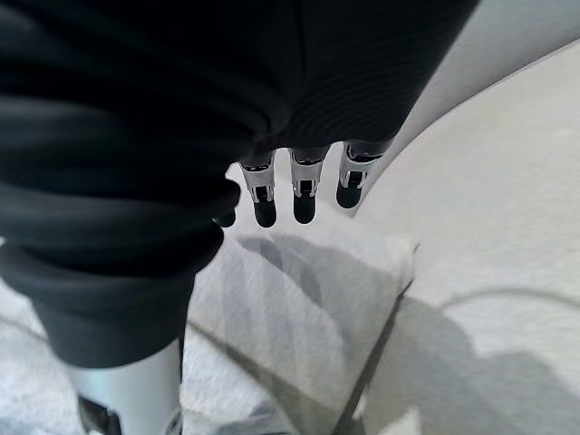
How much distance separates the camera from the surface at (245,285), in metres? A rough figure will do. 0.21 m
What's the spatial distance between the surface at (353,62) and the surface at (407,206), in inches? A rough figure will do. 13 in
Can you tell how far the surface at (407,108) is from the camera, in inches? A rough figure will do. 4 in
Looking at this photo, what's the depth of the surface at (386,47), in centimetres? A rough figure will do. 7 cm
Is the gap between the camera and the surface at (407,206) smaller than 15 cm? no
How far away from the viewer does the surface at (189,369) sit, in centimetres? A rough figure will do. 16 cm
